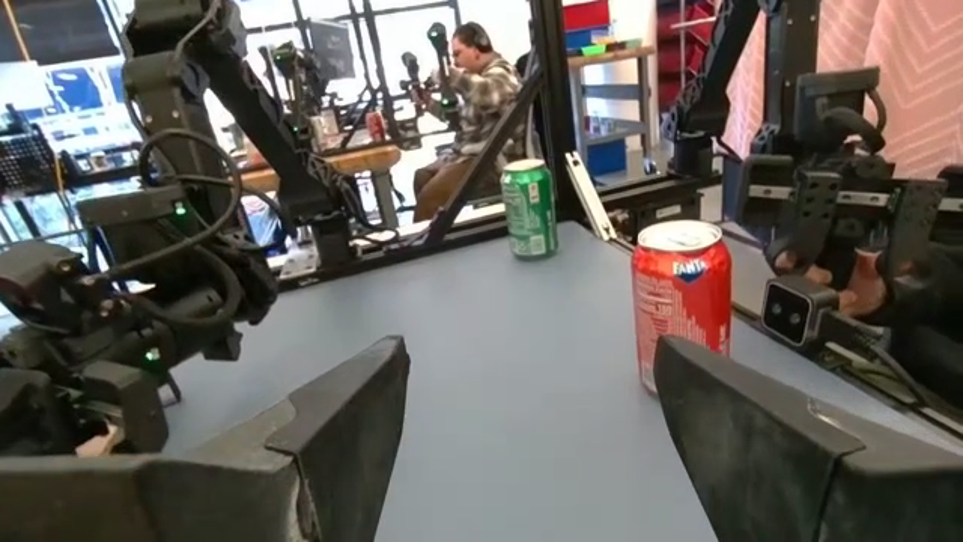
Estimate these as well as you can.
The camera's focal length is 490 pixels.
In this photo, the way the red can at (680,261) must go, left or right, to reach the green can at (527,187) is left.
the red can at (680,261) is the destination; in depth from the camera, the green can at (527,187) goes closer
